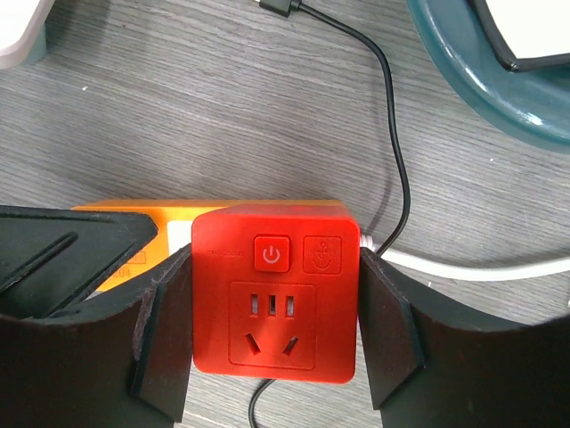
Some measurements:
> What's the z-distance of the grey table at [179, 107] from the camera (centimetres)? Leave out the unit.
20.5
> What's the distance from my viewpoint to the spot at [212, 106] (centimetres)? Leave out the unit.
20.3
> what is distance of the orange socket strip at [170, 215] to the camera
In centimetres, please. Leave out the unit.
18.6
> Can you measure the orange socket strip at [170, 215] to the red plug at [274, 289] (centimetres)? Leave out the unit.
9.2
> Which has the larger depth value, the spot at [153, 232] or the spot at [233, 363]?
spot at [153, 232]
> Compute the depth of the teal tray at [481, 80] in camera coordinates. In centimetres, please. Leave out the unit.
10.9
